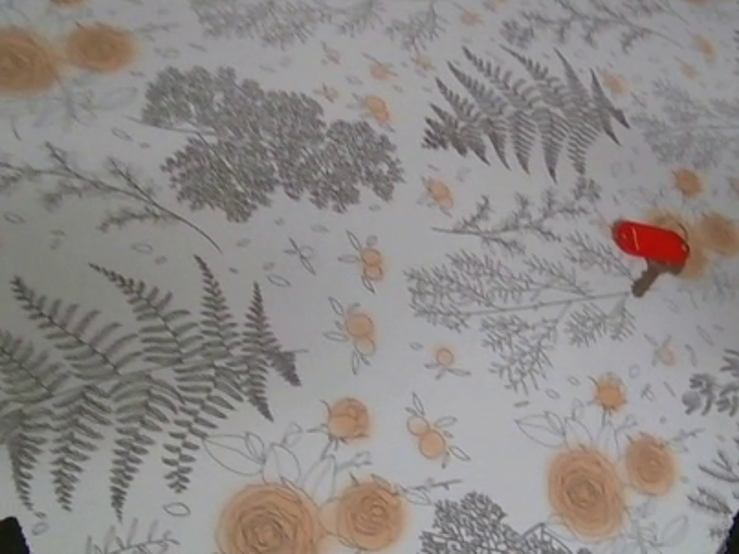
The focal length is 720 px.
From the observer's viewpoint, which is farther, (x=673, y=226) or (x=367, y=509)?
(x=673, y=226)

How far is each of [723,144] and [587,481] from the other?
0.283 meters

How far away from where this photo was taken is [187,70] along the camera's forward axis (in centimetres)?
35.6

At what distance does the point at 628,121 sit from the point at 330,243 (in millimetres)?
237

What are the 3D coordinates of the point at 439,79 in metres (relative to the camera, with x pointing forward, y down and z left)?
(0.418, -0.115, -0.041)

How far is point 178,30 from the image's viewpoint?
366 mm

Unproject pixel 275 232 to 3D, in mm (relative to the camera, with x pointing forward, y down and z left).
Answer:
(331, -21, 43)

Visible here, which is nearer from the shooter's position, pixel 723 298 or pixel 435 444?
pixel 435 444

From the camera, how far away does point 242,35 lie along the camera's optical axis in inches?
14.94

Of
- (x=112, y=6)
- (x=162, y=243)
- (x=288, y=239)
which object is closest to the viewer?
(x=162, y=243)

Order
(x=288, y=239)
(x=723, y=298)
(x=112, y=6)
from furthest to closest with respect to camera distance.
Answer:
(x=723, y=298) > (x=112, y=6) > (x=288, y=239)

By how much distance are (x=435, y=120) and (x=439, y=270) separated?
3.82 inches

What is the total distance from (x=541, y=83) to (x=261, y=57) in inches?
7.08

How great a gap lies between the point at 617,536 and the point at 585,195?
19.1cm

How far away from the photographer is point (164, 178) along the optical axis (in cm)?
32.3

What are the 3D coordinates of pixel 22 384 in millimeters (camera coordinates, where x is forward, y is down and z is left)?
(262, 40, 128)

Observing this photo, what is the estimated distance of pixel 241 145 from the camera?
34.6cm

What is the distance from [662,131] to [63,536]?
41.9 centimetres

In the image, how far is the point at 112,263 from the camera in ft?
0.971

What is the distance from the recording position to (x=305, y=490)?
280mm

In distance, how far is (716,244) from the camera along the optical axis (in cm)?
43.6

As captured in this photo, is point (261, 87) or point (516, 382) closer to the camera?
point (516, 382)

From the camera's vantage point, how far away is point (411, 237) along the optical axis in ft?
1.171
